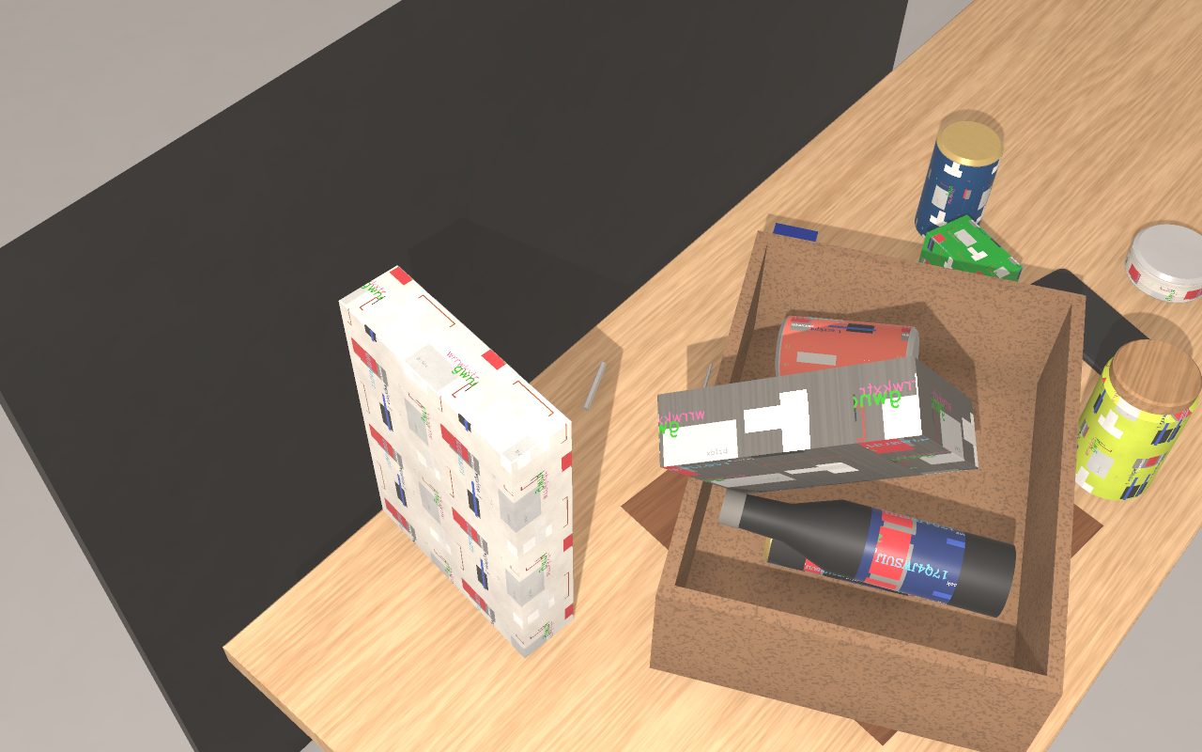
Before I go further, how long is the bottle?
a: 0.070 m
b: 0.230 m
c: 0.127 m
b: 0.230 m

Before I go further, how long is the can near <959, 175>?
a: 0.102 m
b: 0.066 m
a: 0.102 m

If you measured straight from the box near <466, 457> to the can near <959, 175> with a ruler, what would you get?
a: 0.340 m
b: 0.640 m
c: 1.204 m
b: 0.640 m

